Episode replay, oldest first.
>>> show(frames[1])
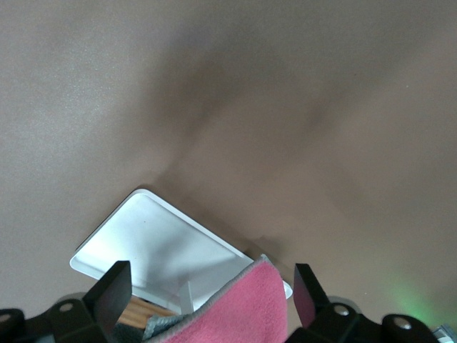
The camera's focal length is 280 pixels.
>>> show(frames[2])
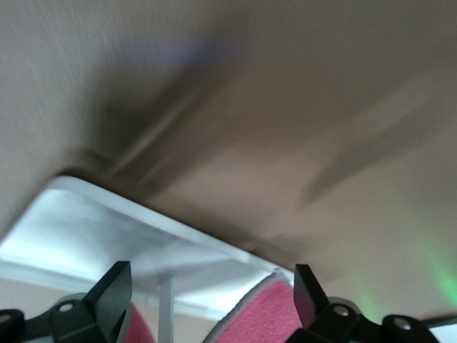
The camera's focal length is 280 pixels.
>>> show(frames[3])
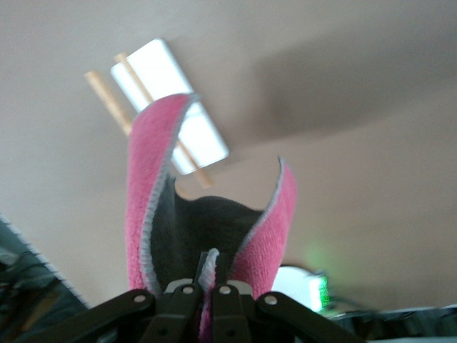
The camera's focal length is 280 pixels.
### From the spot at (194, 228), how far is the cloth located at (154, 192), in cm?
5.4 cm

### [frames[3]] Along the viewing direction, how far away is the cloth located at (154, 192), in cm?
16.1 cm

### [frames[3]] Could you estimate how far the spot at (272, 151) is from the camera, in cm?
53.6 cm

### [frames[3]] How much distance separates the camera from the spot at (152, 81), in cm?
48.7 cm

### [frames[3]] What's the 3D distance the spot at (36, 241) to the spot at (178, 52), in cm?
66.5 cm

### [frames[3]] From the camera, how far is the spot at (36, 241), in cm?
75.8 cm

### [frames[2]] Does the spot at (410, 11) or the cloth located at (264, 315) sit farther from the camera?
the cloth located at (264, 315)

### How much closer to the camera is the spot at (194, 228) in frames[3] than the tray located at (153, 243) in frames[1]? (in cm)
6.7 cm

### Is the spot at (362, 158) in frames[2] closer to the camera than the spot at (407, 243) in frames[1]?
yes

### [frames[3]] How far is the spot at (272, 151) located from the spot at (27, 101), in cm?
48.9 cm

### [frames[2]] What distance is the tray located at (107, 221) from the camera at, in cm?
16.0 cm

